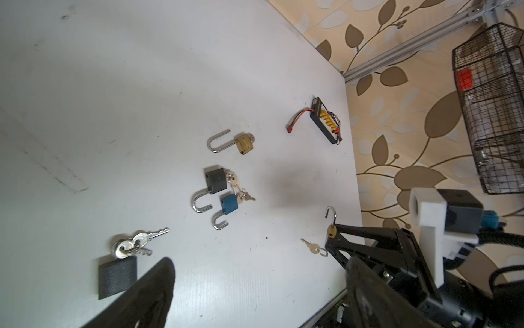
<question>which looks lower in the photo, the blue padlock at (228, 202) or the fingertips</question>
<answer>In the photo, the fingertips appear lower than the blue padlock at (228, 202).</answer>
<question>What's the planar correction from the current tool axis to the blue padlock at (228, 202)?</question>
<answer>To line the gripper up with the blue padlock at (228, 202) in its own frame, it should move 0.049 m to the left and 0.090 m down.</answer>
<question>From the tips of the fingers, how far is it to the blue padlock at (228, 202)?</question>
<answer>From the fingertips, the distance to the blue padlock at (228, 202) comes to 0.199 m.</answer>
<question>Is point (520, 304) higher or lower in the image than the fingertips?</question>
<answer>In the image, point (520, 304) appears lower than the fingertips.</answer>
